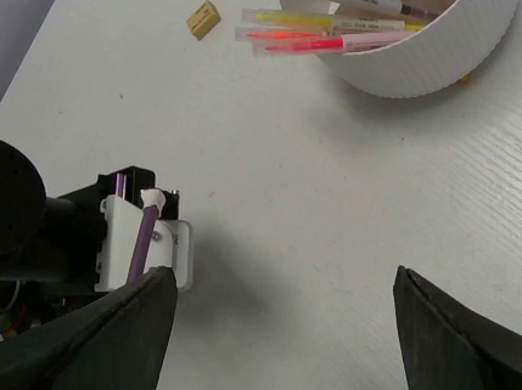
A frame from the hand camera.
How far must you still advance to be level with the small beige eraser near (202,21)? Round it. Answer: about 0.38 m
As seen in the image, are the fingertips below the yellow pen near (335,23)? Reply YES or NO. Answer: YES
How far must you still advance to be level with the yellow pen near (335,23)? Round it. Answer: about 0.19 m
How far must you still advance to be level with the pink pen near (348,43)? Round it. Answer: about 0.18 m
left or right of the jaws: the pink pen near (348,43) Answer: right
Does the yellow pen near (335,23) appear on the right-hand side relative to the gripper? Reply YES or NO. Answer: YES
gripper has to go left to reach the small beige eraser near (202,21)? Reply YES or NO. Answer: YES
